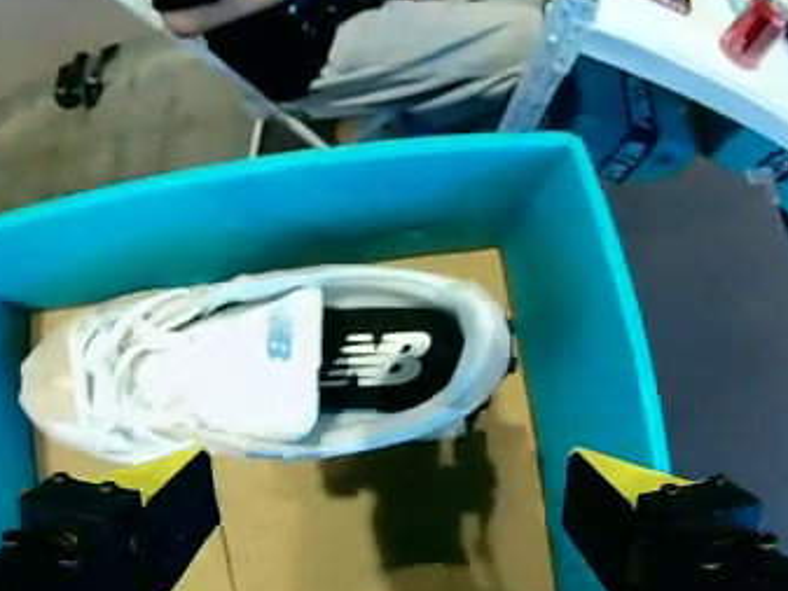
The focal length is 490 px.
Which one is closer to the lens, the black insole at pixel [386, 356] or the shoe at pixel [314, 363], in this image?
the shoe
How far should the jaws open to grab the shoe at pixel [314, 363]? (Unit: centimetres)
7.9cm
